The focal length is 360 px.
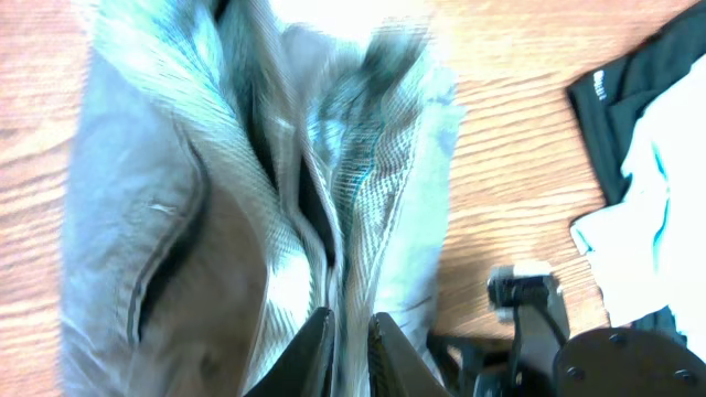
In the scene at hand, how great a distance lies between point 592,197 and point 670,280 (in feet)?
0.487

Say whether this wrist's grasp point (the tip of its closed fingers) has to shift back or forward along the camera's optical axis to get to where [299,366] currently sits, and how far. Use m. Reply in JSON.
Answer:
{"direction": "back", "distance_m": 0.033}

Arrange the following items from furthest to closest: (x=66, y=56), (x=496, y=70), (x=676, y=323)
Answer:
(x=676, y=323), (x=496, y=70), (x=66, y=56)

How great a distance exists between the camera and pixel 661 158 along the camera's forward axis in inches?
14.96

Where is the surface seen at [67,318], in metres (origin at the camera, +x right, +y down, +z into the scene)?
(-0.206, 0.085, 0.255)

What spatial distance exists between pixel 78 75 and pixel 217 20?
0.103m

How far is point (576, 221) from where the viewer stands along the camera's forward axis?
0.384 m

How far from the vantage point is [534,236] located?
0.370 m

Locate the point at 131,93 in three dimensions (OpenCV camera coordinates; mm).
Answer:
(-158, -75, 251)

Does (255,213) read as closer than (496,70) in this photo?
Yes

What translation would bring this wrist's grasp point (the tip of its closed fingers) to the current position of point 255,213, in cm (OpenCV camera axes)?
(-7.2, -2.4, 16.9)

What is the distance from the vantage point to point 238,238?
271mm

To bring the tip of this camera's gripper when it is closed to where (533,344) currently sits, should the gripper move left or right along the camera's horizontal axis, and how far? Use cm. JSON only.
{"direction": "right", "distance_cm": 11.8}

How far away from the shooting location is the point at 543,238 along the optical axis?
1.226 feet

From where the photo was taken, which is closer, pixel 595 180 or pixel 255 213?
pixel 255 213

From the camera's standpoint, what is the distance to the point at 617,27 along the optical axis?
1.243 feet

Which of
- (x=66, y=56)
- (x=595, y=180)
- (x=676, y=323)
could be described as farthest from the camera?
(x=676, y=323)

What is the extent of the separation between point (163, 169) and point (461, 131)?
0.834 ft

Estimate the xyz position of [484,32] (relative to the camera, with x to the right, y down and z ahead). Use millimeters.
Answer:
(122, -157, 334)

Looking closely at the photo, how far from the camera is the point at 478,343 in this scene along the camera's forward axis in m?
0.271

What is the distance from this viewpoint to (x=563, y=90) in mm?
365

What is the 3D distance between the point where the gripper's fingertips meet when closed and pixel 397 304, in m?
0.229

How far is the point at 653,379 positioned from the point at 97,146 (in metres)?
0.339

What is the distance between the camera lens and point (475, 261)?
0.351 metres

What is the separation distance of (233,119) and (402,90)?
140 millimetres

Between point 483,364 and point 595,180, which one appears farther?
point 595,180

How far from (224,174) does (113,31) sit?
0.123 m
